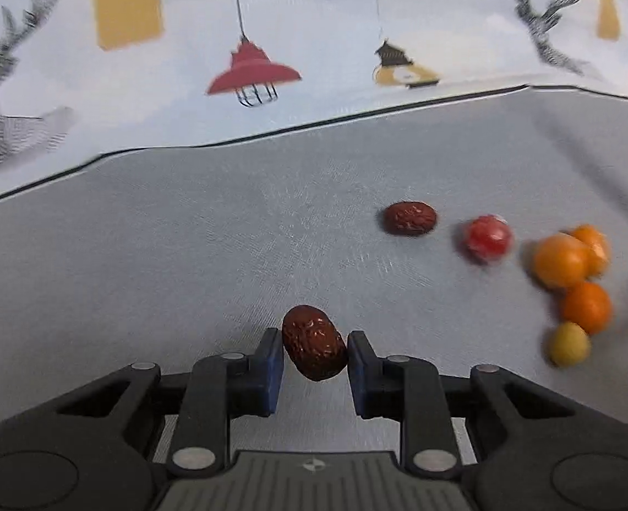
**Tell me the distance from the camera to the spot at 163,269. Reply in plain English.**
The depth is 230 millimetres.

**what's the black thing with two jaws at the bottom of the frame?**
a robot gripper

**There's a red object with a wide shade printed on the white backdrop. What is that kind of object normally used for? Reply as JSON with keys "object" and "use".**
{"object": "hanging lamp", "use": "lighting a room"}

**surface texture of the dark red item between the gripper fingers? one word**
wrinkled

